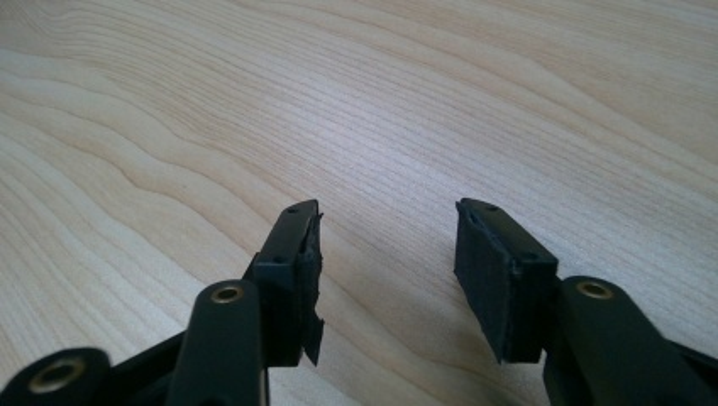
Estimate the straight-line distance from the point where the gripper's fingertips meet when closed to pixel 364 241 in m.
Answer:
0.01

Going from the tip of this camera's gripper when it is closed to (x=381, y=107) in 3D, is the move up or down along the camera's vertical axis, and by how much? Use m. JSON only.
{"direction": "up", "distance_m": 0.047}

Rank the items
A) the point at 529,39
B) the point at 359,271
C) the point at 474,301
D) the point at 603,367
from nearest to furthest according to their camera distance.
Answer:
the point at 603,367
the point at 474,301
the point at 359,271
the point at 529,39

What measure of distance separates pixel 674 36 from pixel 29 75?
0.31m

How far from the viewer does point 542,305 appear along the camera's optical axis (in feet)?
0.23

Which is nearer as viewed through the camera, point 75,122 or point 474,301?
point 474,301

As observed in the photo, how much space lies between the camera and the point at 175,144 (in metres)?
0.16

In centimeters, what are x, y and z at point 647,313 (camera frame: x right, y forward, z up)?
(8.0, 10.0, -3.0)

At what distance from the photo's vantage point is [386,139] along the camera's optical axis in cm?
14.0

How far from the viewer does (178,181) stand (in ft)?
0.49

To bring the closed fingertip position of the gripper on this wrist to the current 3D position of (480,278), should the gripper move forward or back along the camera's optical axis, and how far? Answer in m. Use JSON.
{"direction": "back", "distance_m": 0.030}

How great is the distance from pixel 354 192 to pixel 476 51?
0.08 metres

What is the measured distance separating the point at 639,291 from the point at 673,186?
37mm

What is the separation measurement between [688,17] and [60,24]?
0.32 metres

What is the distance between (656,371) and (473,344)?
5.9 cm

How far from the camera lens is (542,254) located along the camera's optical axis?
0.07 m

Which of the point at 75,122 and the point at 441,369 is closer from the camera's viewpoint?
the point at 441,369

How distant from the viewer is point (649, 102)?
12.6 centimetres

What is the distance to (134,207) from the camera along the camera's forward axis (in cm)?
14.9

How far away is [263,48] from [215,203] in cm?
8.3

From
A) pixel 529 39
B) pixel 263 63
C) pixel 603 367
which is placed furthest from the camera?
pixel 263 63

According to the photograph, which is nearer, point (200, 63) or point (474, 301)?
point (474, 301)

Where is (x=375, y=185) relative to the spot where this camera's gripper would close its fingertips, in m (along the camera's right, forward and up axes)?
(-0.003, 0.021, 0.015)

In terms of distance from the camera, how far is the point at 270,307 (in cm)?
7.1

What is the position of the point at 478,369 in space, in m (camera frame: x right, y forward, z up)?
(0.034, 0.102, -0.046)

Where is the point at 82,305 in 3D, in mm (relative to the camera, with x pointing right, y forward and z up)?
(-102, 135, -37)

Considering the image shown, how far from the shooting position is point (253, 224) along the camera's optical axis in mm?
135
